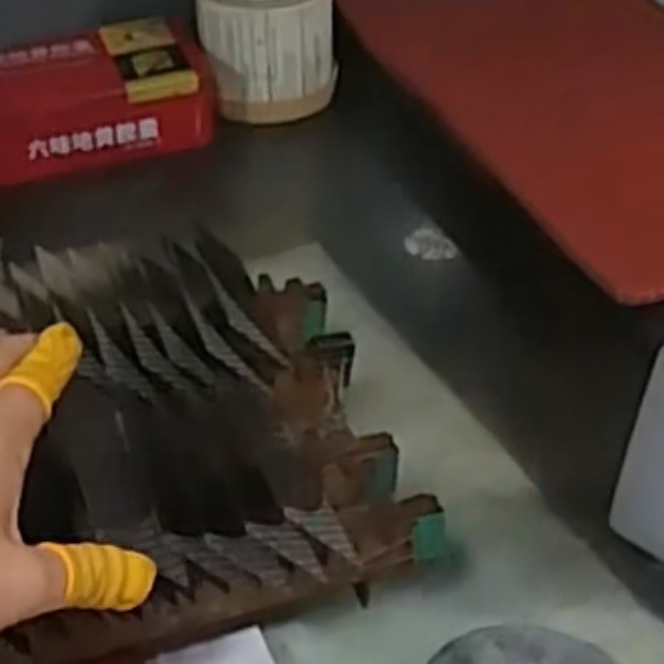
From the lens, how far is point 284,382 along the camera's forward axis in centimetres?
55.5

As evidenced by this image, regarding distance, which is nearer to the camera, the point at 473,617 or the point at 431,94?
the point at 473,617

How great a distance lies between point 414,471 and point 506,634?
11.3cm

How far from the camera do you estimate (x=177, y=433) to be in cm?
45.4

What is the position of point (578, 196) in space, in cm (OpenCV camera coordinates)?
(13.7, -7.5, 69.1)

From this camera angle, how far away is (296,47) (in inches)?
31.71

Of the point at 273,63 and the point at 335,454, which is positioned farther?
the point at 273,63

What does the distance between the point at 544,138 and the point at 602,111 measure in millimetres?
45

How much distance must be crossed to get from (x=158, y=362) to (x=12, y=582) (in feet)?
0.591

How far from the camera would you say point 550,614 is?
50.6cm

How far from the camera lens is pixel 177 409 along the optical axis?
18.47 inches

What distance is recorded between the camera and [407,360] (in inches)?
25.09

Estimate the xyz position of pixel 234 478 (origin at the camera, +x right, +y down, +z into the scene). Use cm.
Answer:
(-3.7, 5.5, 44.0)

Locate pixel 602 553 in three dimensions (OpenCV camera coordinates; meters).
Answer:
(0.116, 0.096, 0.518)

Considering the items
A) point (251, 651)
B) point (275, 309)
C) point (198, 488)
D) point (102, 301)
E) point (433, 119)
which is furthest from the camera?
point (433, 119)

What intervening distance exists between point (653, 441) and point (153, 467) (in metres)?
0.199

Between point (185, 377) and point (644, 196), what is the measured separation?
0.316 meters

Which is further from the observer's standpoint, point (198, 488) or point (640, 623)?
point (640, 623)

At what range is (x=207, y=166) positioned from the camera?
854mm

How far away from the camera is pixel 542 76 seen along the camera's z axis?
79.4cm

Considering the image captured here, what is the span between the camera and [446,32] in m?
0.838

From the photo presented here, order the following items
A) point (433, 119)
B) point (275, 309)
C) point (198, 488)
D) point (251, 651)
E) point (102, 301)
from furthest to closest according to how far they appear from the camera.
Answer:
1. point (433, 119)
2. point (275, 309)
3. point (102, 301)
4. point (251, 651)
5. point (198, 488)

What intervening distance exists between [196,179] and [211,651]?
45.8cm
